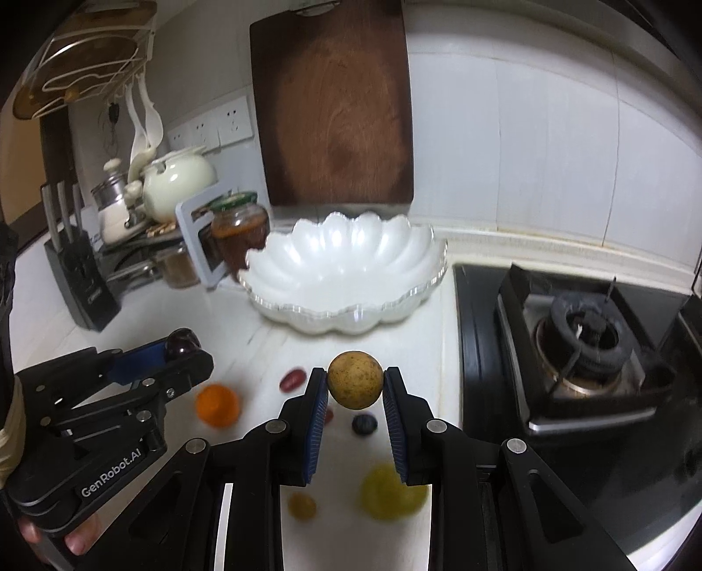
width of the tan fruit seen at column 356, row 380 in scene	2.4 cm.
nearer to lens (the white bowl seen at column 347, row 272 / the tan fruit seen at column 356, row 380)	The tan fruit.
